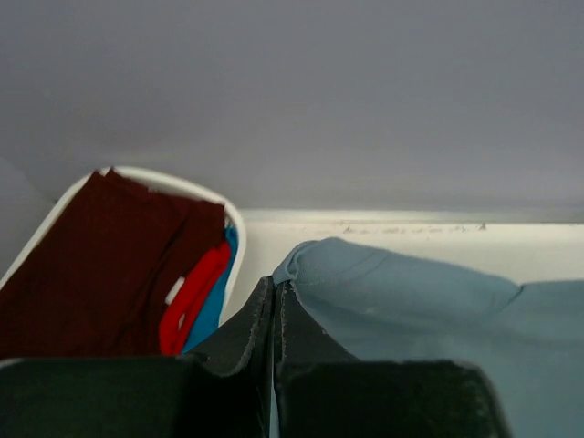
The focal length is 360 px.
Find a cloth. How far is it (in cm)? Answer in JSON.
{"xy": [86, 296], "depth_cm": 39.5}
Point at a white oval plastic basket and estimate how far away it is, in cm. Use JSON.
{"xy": [169, 184], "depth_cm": 46.4}
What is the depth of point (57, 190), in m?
0.508
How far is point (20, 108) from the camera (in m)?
0.364
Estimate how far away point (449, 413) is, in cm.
3.1
